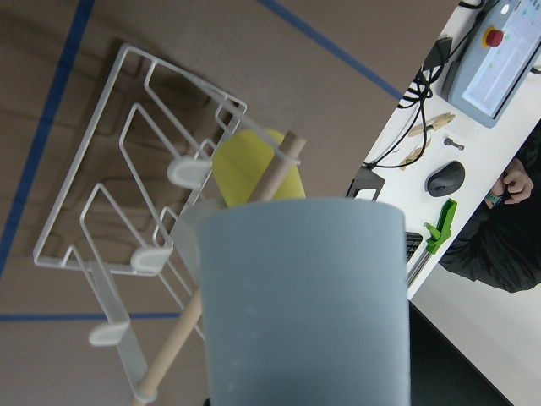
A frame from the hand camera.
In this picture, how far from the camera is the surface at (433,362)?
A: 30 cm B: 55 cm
B

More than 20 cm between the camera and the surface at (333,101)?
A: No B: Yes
B

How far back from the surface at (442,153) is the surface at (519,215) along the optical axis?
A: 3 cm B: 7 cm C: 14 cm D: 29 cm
D

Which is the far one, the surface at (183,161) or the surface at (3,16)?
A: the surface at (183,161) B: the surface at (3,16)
B

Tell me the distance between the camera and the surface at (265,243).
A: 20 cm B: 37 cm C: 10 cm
C

